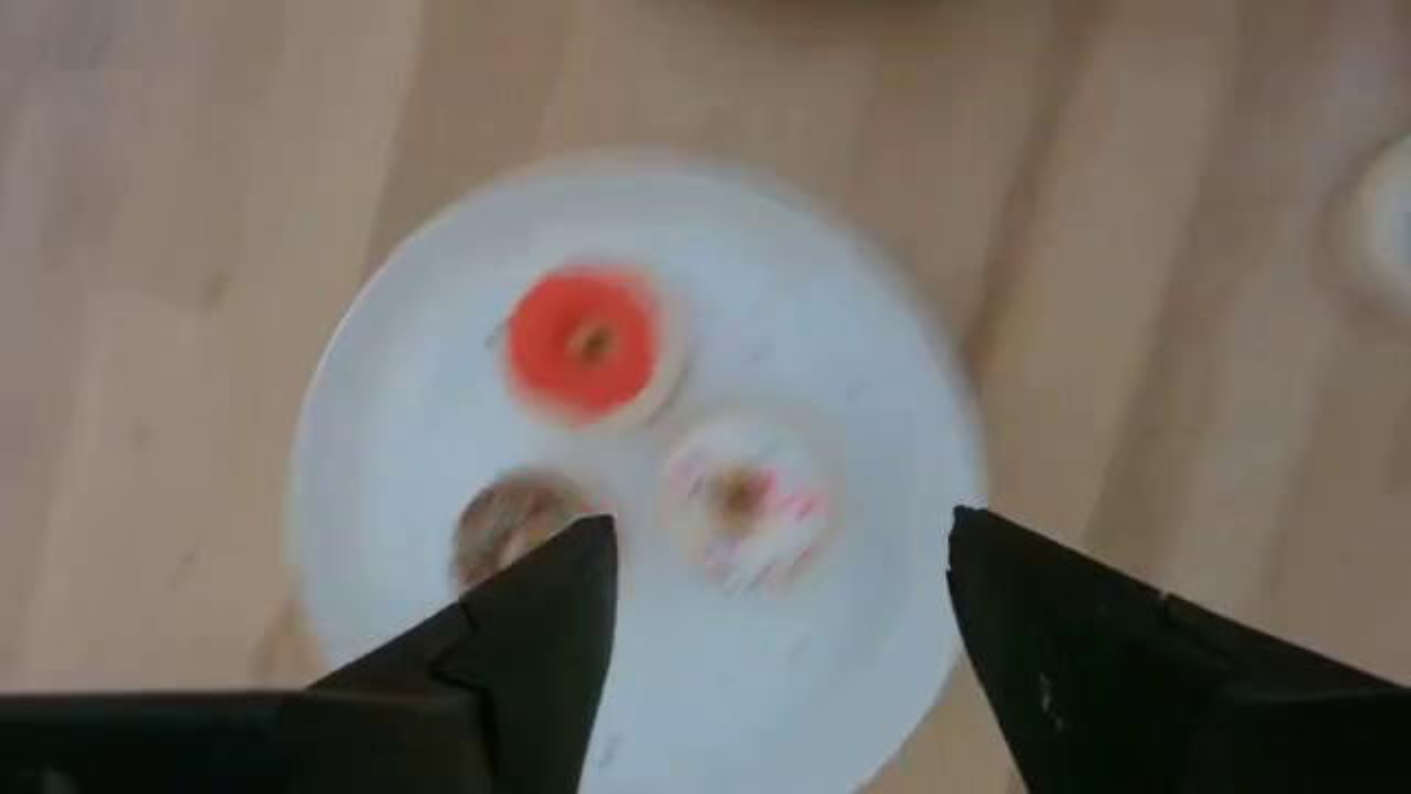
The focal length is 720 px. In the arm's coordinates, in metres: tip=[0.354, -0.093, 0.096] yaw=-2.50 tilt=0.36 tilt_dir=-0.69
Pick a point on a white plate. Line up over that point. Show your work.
White plate: pixel (442, 287)
Spot straight below the gripper: (777, 469)
Gap right in the picture ≈ -0.102 m
Gap up in the picture ≈ 0.055 m
Picture right, in the arm's axes = (cos(yaw), sin(yaw)) = (cos(-2.50), sin(-2.50)) = (-0.801, -0.598)
Picture up, in the arm's axes = (-sin(yaw), cos(yaw)) = (0.598, -0.801)
Move = gap right · picture right + gap up · picture up = -0.102 · (-0.801, -0.598) + 0.055 · (0.598, -0.801) = (0.115, 0.017) m
Goal = tip + move = (0.354, -0.093) + (0.115, 0.017) = (0.469, -0.076) m
Length of the move = √(0.115² + 0.017²) = 0.116 m
Lined up to begin with (within 0.02 m)? 0.116 ≥ 0.02, so no
